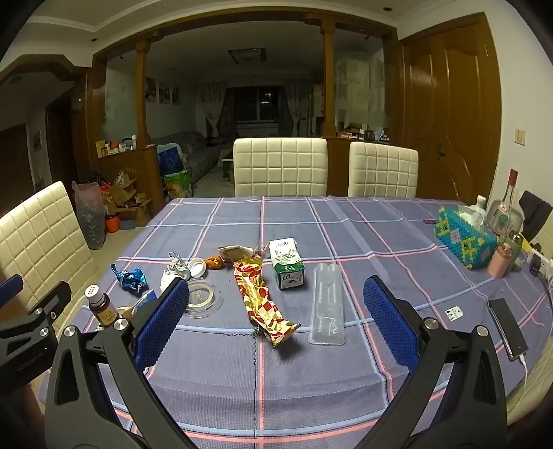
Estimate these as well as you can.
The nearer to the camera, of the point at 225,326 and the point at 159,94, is the point at 225,326.
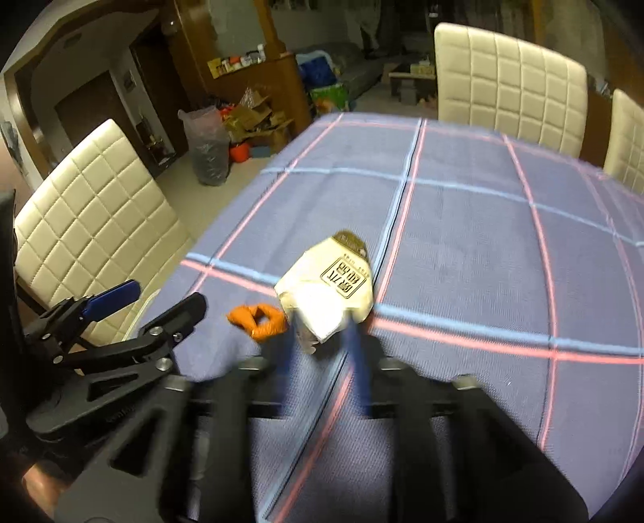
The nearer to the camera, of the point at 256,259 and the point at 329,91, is the point at 256,259.
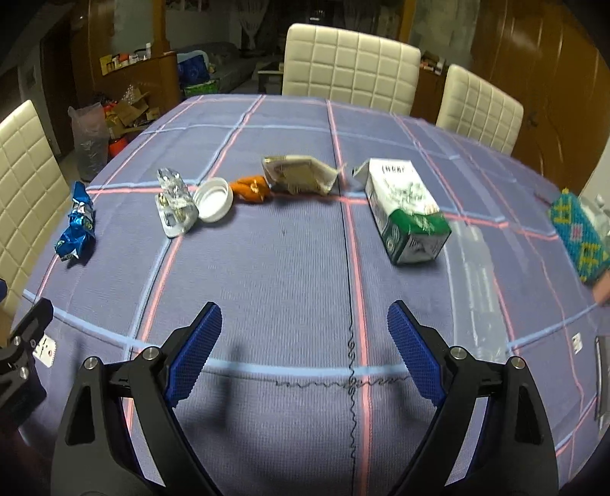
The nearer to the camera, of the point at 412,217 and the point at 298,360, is the point at 298,360.
